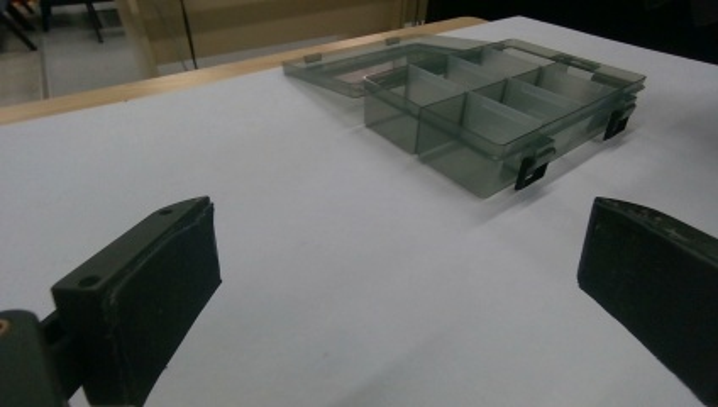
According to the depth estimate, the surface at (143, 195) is 23.5 centimetres from the camera.
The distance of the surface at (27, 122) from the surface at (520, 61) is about 42.1 centimetres.
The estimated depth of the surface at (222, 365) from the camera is 15.2 centimetres.
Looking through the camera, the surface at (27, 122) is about 30.0 centimetres away.
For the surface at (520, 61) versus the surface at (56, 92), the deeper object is the surface at (56, 92).
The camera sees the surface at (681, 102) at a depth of 35.8 centimetres.
